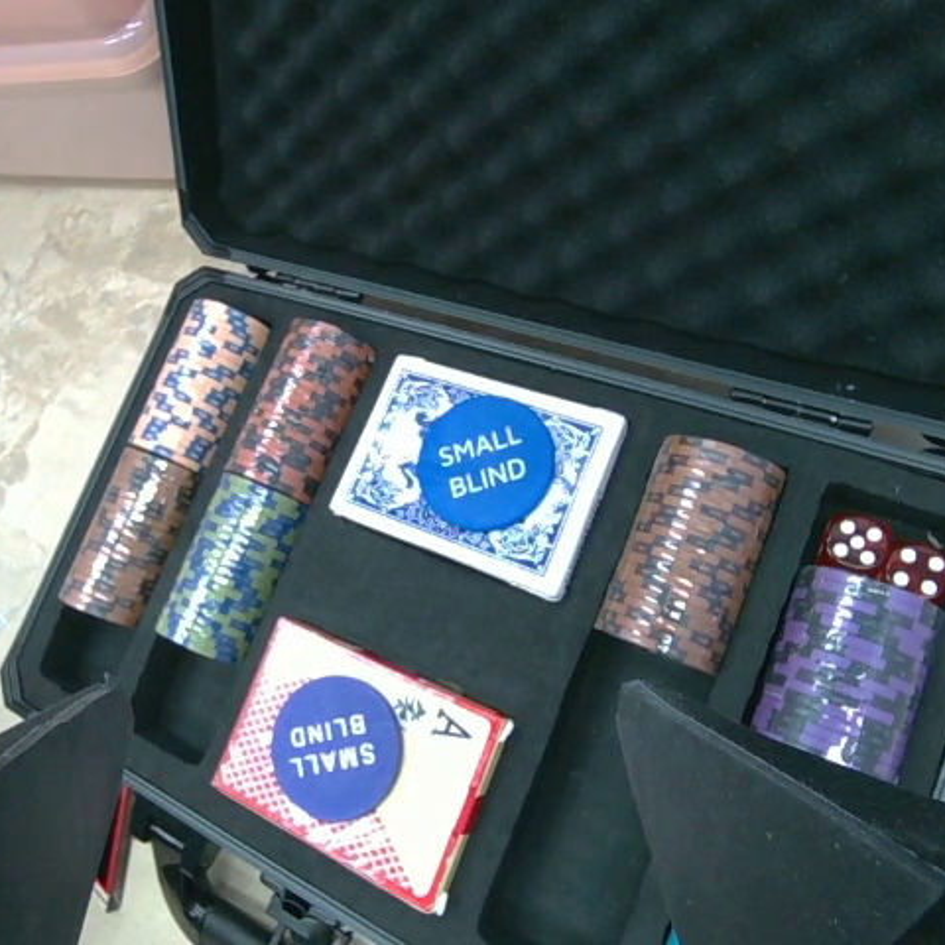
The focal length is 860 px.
fingertip-to-case at [792, 227] distance (inches): 8.3
left/right shift for the red die at [855, 546] (inches): 5.8 to the right
fingertip advance needed to reach the red die at [855, 546] (inches): 3.7
